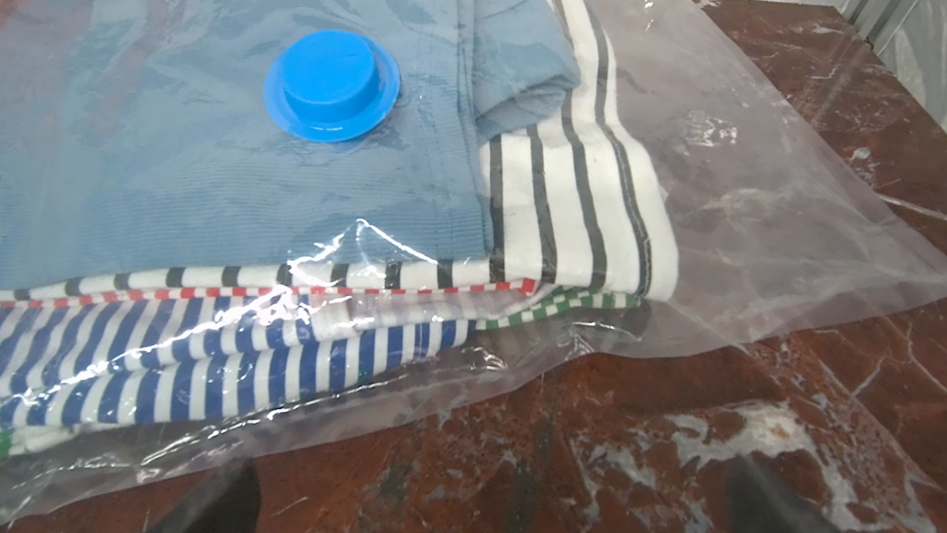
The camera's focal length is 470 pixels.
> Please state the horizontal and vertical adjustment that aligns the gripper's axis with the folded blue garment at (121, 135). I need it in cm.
left by 14.8 cm and up by 2.8 cm
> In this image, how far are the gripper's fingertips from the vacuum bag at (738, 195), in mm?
212 mm
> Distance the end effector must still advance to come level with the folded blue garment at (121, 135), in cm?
11.7 cm
